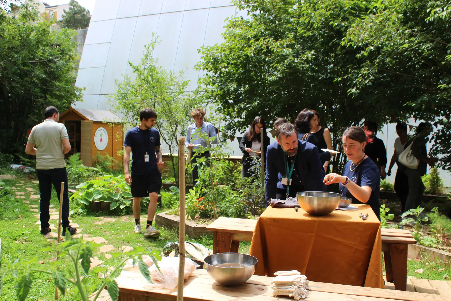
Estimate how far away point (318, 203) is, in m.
2.64
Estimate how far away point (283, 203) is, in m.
3.10
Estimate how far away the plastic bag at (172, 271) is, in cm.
217.4
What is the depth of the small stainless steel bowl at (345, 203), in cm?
302.3
